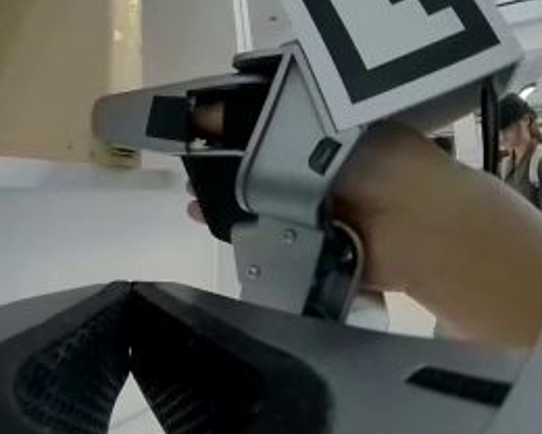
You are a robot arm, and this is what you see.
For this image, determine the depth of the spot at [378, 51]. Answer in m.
Its depth is about 0.093 m.

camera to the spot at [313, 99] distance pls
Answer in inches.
Maybe 3.9 in.

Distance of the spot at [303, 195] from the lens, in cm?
Approximately 10.7 cm.

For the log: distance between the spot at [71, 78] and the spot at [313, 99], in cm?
I'd say 15.3 cm.

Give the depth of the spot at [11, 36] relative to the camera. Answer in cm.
Roughly 16.1 cm.

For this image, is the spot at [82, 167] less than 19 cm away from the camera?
yes

